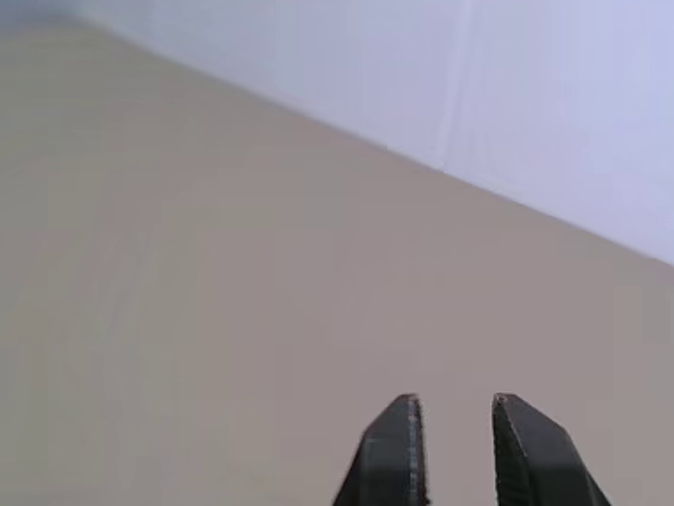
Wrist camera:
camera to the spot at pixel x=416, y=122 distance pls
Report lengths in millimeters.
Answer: I'd estimate 671 mm.
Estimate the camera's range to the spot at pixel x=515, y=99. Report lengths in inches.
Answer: Depth: 23.9 in.
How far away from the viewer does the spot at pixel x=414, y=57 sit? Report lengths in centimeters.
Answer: Around 64.7 cm.
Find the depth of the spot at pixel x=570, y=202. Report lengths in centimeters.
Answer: Its depth is about 61.2 cm.
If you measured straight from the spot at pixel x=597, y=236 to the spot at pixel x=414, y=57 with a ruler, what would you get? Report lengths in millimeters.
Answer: Straight line: 231 mm.
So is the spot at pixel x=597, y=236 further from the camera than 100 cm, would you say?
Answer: no
